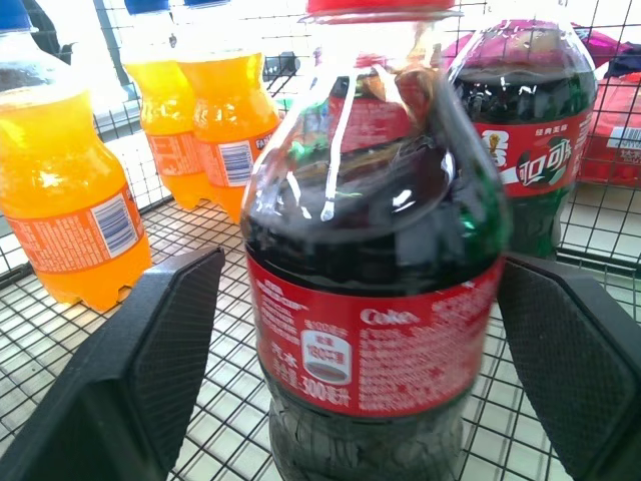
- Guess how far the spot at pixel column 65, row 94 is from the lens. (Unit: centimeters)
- 19.5 cm
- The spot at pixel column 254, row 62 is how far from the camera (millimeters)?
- 266 mm
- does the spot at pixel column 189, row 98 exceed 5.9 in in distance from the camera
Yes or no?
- yes
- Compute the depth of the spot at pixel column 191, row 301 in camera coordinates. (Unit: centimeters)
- 7.8 cm
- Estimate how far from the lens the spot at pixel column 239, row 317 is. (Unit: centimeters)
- 22.5 cm
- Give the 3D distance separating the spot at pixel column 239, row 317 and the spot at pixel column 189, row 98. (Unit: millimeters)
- 173 mm
